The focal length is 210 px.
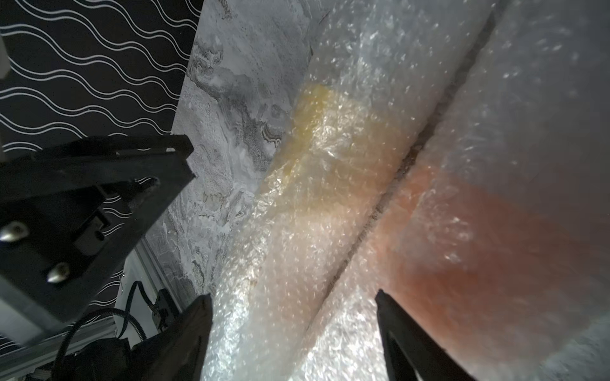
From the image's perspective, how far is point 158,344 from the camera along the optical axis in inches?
2.67

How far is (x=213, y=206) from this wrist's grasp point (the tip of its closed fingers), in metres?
0.28

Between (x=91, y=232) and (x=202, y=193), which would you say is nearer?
(x=91, y=232)

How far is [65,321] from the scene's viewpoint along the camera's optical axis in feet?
0.32

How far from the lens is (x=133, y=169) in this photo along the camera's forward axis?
109mm

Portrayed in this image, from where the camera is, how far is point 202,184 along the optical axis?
0.35 m

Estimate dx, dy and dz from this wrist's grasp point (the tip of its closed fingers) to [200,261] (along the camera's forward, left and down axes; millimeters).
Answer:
(258, 162, 61)

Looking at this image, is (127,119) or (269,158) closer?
(269,158)

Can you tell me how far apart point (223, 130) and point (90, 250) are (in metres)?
0.25

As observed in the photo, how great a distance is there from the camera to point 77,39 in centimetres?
33.4

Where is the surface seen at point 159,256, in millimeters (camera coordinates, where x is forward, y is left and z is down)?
(450, 292, 133)

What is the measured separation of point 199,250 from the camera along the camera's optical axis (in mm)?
355

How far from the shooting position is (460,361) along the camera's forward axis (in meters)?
0.15

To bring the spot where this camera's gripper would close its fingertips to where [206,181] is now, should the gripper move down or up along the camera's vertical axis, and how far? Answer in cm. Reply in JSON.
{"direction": "up", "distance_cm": 6.2}

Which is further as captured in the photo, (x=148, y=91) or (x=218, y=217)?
(x=148, y=91)

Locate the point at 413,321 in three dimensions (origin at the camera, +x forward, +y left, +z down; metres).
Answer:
(0.075, -0.041, 0.044)

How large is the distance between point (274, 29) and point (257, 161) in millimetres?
157

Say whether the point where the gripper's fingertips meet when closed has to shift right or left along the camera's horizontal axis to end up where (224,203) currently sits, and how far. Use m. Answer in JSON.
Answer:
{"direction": "left", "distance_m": 0.111}

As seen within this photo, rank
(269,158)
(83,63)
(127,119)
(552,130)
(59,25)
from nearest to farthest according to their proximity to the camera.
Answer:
(552,130) → (269,158) → (59,25) → (83,63) → (127,119)

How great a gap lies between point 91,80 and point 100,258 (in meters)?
0.42

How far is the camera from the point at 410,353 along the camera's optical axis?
6.8cm

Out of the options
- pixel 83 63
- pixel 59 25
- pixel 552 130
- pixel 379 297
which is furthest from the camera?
pixel 83 63

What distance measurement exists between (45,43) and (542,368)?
2.078 feet

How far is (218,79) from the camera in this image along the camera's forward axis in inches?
13.38

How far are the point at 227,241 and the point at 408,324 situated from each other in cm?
27.9

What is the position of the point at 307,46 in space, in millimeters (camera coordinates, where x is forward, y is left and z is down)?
(242, -10, -150)
